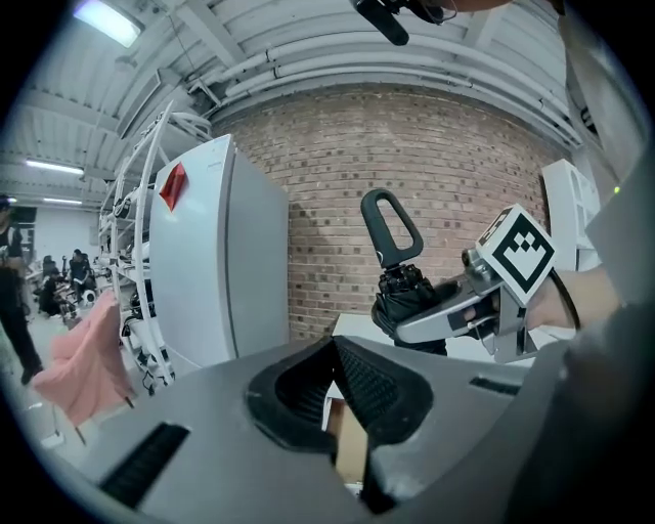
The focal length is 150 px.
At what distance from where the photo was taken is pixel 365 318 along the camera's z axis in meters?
0.898

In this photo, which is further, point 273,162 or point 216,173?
point 273,162

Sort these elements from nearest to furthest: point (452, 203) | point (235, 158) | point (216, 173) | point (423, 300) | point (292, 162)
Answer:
1. point (423, 300)
2. point (216, 173)
3. point (235, 158)
4. point (452, 203)
5. point (292, 162)

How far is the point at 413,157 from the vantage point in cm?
81.9

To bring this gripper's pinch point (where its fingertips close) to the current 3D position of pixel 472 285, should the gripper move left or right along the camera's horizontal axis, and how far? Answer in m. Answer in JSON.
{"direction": "right", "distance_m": 0.162}

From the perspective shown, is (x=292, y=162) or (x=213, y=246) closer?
(x=213, y=246)

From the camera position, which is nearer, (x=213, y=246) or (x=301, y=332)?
(x=213, y=246)

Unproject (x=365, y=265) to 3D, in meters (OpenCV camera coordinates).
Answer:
(0.227, 0.030, 0.924)

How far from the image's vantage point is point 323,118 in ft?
2.966

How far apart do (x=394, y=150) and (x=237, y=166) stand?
92.6 centimetres

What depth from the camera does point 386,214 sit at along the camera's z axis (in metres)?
0.880

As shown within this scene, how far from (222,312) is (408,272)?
0.526 meters

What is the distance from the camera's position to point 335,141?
35.59 inches

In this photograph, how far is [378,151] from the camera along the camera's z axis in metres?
0.859

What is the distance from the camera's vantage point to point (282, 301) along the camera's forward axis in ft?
2.921

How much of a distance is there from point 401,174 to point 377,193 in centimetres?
85.8

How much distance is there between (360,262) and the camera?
3.047 feet

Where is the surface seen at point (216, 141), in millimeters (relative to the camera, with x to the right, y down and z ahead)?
(-374, -399, 373)

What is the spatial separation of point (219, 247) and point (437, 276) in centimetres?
110.5

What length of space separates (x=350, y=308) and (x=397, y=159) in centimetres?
101.3

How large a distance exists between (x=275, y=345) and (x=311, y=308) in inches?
12.90

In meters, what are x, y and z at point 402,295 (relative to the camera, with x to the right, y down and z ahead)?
(0.087, 0.041, 0.170)

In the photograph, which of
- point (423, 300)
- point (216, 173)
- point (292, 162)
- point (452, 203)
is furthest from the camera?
point (292, 162)

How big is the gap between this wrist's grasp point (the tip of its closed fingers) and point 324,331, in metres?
0.988

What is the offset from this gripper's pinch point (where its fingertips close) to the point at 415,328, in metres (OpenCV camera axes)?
(0.086, 0.020, 0.039)

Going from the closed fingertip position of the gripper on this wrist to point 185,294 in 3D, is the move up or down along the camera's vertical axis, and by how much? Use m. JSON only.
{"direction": "down", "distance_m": 0.068}

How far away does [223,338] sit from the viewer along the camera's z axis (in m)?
0.423
